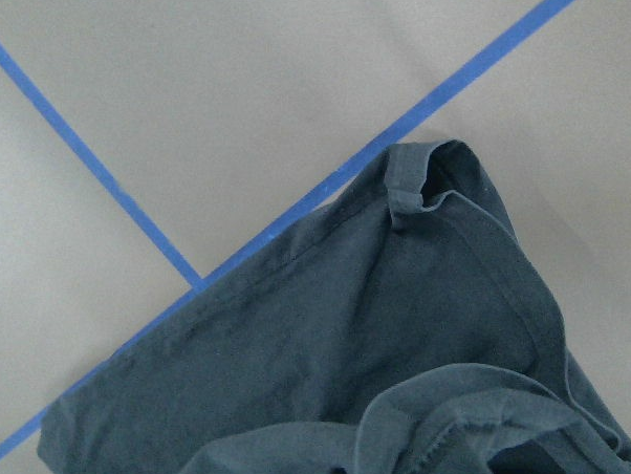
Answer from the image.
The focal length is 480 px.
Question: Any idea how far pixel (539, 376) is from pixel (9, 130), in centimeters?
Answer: 36.1 cm.

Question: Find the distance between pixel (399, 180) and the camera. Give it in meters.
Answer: 0.258 m.

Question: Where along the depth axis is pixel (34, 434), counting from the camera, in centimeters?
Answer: 37.5 cm.

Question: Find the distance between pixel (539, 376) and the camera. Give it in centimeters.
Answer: 27.9 cm.

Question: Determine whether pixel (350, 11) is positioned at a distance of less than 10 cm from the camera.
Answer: No.

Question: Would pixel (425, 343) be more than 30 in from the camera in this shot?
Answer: No.

